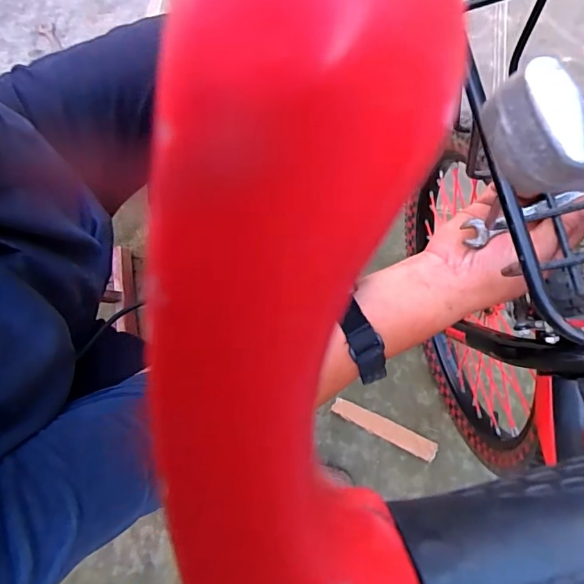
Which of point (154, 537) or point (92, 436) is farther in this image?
point (154, 537)

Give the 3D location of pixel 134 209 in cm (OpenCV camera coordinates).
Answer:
(-33.9, -17.8, 97.3)

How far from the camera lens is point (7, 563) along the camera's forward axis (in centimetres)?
21.4

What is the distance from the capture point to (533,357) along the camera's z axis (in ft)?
1.302

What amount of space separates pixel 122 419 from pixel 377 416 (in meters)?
0.650

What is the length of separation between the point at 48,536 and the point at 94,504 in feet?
0.075

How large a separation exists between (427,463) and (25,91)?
82.2 centimetres

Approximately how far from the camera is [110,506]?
241 millimetres

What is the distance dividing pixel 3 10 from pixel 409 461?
1.403 m

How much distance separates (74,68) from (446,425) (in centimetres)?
79.4

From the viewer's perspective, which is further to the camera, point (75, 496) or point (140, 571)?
point (140, 571)

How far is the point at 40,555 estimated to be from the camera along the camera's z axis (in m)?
0.216

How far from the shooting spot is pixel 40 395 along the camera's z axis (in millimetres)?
253

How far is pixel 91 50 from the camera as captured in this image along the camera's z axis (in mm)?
497

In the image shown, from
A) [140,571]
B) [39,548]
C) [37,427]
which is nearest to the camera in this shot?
[39,548]

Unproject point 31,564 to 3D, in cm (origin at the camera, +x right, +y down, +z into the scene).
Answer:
(-12.5, 13.1, 21.5)

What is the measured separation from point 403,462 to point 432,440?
6.7 centimetres

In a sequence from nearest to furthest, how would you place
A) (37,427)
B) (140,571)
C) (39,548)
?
(39,548) → (37,427) → (140,571)

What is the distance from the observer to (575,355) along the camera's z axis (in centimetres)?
37.1

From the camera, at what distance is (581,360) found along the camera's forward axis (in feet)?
1.209

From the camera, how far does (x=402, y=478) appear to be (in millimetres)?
811

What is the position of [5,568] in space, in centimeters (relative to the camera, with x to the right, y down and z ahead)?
(-13.6, 13.1, 21.3)

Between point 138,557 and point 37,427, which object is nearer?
point 37,427
